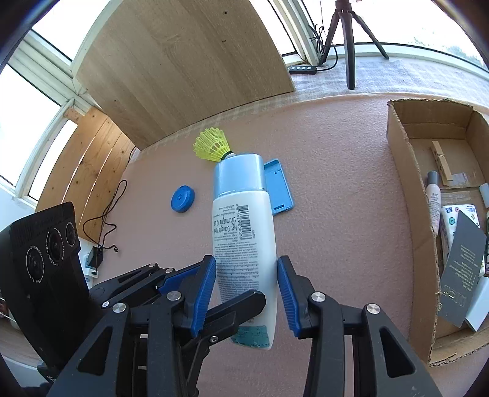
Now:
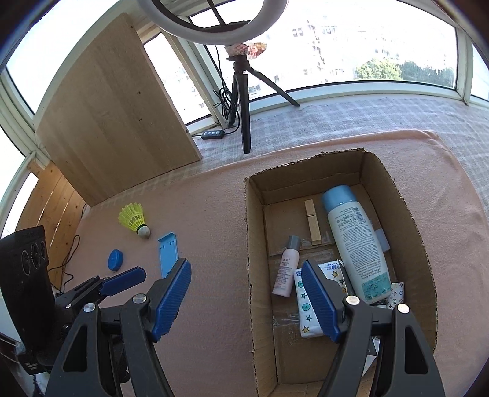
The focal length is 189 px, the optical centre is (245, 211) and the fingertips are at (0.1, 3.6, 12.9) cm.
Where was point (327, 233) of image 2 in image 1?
[457, 175]
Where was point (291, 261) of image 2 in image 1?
[439, 197]
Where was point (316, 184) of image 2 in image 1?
[437, 129]
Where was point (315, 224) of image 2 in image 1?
[446, 165]
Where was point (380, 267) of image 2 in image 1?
out of view
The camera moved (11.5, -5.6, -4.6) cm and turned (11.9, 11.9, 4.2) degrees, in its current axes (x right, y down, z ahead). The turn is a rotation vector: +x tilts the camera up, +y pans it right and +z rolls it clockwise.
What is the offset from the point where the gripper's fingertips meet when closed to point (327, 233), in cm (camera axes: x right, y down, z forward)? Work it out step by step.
In image 1: (457, 175)
Lens distortion: too large to triangulate
Depth by eye ≈ 22.0 cm
Right of the camera ≈ 10.3 cm
Down from the camera ≈ 2.7 cm
From the fingertips = (right, down, depth) - fingertips = (10.3, 2.7, 22.0) - (0.1, 3.6, 12.9) = (10.2, -0.9, 9.1) cm
Between the fingers? no
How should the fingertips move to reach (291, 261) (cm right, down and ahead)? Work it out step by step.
In image 1: (439, 197)
Lens distortion: too large to triangulate
Depth by eye ≈ 20.0 cm
Right of the camera ≈ 5.0 cm
Down from the camera ≈ 5.5 cm
From the fingertips = (right, down, depth) - fingertips = (5.0, 5.5, 20.0) - (0.1, 3.6, 12.9) = (4.9, 1.9, 7.1) cm
Between the fingers? no
